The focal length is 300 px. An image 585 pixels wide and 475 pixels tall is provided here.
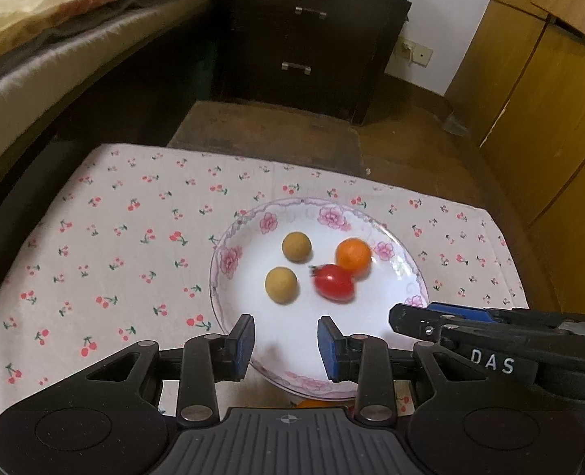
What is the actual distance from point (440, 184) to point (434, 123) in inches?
20.94

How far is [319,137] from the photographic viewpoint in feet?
1.516

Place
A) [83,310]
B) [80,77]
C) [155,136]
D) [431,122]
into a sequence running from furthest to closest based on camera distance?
[431,122] > [155,136] > [80,77] > [83,310]

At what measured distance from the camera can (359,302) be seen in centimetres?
27.0

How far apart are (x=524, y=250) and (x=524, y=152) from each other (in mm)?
324

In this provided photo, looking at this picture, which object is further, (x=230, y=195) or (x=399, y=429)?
(x=230, y=195)

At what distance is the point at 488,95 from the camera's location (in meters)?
0.935

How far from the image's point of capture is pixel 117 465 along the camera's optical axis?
3.7cm

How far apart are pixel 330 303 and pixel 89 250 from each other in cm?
23.1

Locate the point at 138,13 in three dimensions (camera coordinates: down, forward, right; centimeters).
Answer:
(-37.5, 35.2, -25.0)

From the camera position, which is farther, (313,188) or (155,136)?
(155,136)

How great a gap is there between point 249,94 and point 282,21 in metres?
0.291

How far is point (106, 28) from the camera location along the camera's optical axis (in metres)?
0.285

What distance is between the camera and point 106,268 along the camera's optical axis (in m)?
0.238

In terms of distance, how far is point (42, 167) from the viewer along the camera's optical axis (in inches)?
9.52

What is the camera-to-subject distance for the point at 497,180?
0.894 metres

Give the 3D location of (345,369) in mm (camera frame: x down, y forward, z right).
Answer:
(48, 103, 20)

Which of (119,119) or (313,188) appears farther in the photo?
(119,119)

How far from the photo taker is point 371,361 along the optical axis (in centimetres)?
8.6

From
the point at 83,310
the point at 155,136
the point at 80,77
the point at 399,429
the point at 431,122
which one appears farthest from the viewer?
the point at 431,122

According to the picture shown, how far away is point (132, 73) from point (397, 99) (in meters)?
1.253

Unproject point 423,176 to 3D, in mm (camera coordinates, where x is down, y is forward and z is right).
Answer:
(-211, 963, 448)

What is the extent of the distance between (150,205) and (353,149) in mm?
316
